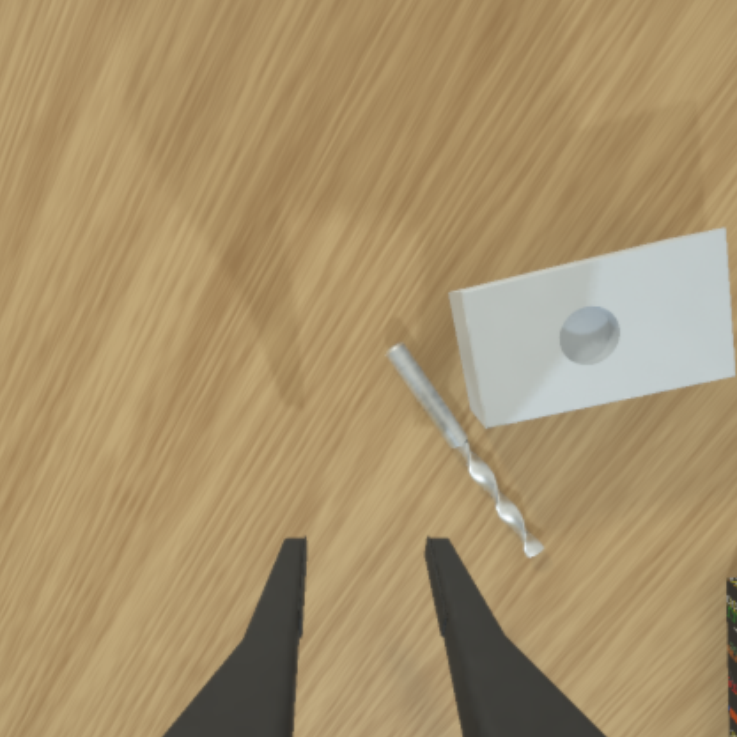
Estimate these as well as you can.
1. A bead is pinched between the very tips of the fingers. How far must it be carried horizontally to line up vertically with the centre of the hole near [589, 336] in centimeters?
8.1
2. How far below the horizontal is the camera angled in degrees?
82
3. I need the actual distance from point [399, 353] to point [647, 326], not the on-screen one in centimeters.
6.4
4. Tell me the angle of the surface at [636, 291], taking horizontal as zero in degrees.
0
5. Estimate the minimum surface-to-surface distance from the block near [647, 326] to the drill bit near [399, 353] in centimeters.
0.5
